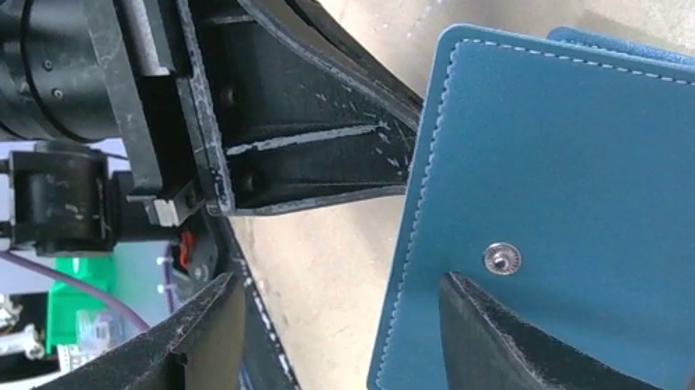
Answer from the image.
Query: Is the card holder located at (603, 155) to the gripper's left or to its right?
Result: right
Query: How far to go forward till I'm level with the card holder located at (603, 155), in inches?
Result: 0.4
